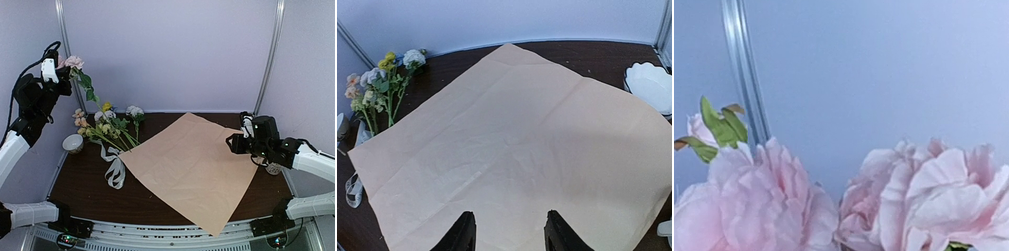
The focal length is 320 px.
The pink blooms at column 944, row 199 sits 8.5 cm from the camera.
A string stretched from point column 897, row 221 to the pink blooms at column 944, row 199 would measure 1.5 cm.
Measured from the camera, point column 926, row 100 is 51.8 cm away.
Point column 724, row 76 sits 49.8 cm from the camera.
